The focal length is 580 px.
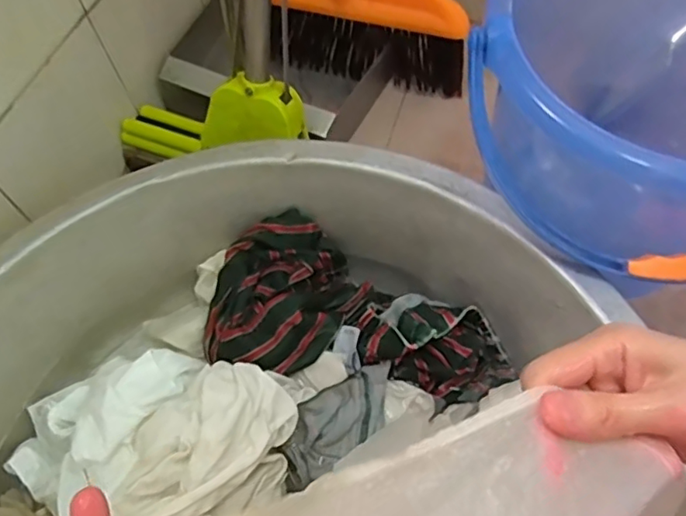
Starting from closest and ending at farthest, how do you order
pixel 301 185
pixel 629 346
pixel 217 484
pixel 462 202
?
pixel 629 346, pixel 217 484, pixel 462 202, pixel 301 185

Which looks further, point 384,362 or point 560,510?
point 384,362

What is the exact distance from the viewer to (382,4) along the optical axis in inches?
28.10

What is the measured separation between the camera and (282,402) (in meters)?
0.49

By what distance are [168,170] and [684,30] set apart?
0.56 metres

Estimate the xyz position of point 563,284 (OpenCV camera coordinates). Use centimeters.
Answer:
(18.2, 2.2, 47.6)

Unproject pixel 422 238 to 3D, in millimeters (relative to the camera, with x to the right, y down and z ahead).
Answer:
(79, -19, 569)

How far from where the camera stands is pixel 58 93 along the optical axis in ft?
1.92

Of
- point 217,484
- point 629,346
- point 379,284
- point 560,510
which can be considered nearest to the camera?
point 560,510

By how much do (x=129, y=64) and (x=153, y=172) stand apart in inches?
8.16

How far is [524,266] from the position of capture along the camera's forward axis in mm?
501

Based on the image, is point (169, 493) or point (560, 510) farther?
point (169, 493)

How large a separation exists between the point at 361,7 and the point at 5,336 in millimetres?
547

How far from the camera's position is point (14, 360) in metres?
0.54

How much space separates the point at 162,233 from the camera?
0.58m

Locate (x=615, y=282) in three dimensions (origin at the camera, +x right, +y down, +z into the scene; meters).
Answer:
(0.222, 0.020, 0.469)

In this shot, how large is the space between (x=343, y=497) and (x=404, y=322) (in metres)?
0.30

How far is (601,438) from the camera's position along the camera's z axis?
9.94 inches

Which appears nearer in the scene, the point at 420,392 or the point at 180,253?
the point at 420,392

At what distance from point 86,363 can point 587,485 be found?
51.1cm

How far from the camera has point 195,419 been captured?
472mm

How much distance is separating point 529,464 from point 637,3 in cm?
61.1

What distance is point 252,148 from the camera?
1.863 feet
